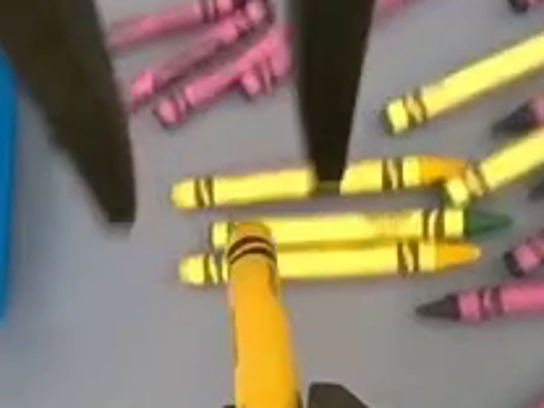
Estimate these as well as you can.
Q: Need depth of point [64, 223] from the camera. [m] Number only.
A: 0.296
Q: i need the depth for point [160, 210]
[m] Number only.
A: 0.290
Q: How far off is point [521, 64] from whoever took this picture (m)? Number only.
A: 0.275
